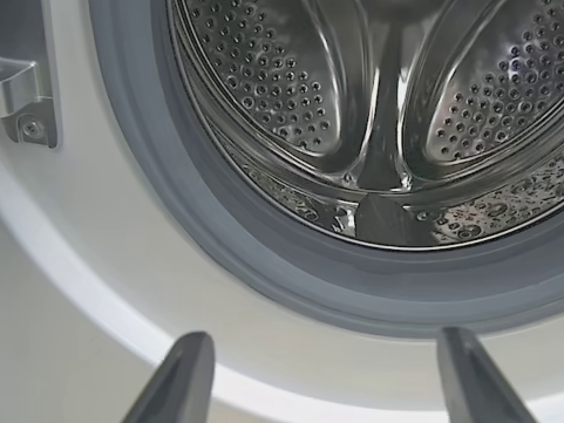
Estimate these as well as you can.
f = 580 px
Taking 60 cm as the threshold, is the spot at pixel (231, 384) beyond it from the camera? Nope
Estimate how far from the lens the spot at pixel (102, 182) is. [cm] Looks like 28.2 cm.
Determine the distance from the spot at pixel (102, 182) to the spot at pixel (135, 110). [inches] It's about 1.7 in.
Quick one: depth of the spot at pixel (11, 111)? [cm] About 24.2 cm.
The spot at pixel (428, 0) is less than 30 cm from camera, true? Nope
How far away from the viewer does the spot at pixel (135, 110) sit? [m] Around 0.260 m.
